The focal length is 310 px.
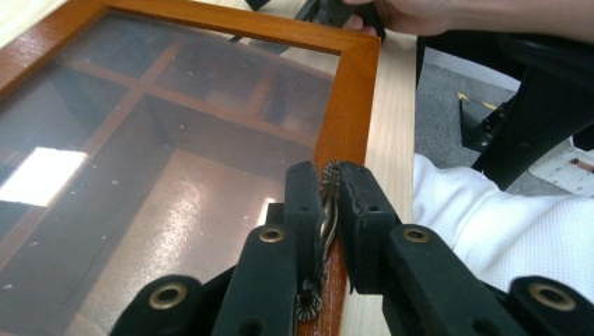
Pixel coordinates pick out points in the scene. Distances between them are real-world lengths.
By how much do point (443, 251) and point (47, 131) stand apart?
0.647ft

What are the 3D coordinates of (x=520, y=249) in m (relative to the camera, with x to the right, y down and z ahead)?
(0.185, 0.068, 0.250)

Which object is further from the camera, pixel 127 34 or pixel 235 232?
pixel 127 34

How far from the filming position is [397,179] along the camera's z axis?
0.255 m

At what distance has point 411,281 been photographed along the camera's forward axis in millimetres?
60

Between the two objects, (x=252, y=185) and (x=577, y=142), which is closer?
(x=252, y=185)

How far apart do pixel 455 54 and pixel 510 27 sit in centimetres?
118.1

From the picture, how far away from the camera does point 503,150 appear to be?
16.50 inches

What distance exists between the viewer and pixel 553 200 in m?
0.306

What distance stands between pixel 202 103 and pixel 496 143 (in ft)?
1.349

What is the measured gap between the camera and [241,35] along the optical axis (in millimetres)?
218

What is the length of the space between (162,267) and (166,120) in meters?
0.091

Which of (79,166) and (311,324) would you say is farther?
(79,166)

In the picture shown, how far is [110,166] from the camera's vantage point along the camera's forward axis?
15.8cm

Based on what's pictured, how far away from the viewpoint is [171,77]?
0.194 meters

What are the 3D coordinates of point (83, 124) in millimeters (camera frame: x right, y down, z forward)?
(-120, -25, 169)

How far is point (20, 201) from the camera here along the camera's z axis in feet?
0.432
